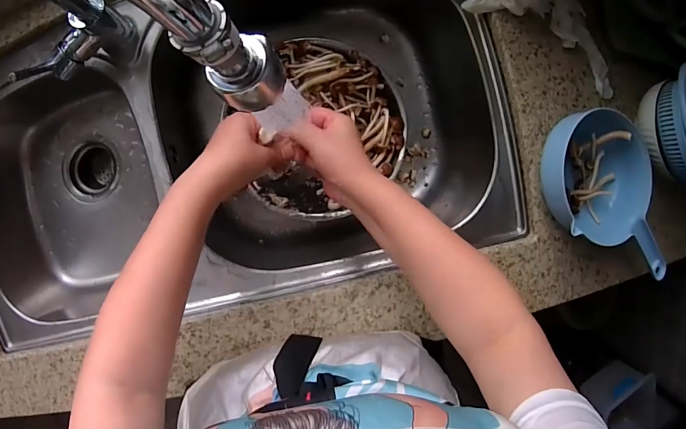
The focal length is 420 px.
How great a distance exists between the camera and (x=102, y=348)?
0.273 meters

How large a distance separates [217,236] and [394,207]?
0.341 meters

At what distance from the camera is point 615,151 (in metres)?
0.491

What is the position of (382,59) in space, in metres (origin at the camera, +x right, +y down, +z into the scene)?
(0.074, -0.265, 0.680)

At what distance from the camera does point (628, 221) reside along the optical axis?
0.477m

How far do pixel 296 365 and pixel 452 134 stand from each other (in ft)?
1.588

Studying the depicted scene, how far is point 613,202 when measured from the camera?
49.8 cm

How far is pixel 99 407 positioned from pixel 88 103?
1.714 feet

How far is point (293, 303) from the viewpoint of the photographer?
486 millimetres

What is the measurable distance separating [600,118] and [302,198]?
1.404 ft

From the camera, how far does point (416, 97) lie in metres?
0.682

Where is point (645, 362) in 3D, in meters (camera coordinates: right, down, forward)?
(1.042, 0.429, 1.068)

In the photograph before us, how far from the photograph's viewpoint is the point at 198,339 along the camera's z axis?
47.7 cm

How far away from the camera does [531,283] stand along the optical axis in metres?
0.532

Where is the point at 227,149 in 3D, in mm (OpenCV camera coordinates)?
(-106, -63, 378)

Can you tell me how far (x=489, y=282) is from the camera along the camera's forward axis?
0.362m

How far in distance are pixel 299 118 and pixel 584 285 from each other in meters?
0.464
